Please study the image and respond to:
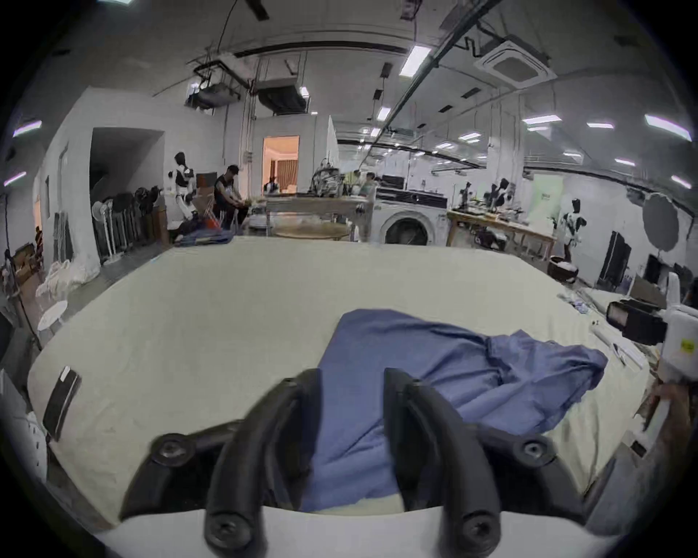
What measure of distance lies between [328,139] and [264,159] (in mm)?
2051

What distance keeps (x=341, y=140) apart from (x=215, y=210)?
6003 millimetres

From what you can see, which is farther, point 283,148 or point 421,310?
point 283,148

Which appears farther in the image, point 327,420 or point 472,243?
point 472,243

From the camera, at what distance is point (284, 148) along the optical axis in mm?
5398

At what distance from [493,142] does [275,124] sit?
685.6 centimetres

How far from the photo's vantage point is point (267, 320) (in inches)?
15.84

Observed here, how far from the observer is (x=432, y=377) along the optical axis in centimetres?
30.4

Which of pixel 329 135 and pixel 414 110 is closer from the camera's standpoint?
pixel 329 135

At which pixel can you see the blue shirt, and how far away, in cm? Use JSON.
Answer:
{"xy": [434, 377], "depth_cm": 30.3}

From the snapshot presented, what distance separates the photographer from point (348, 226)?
1.96 m

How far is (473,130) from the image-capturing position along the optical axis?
5.34 m

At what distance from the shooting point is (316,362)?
0.32 m

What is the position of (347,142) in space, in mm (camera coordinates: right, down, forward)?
(-67, -5427, 7081)

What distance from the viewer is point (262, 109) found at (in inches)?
179.19

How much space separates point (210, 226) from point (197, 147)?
8.105 feet

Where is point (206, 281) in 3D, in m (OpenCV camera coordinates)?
(-0.418, 0.006, 0.513)

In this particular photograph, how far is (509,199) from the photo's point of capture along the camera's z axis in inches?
127.39
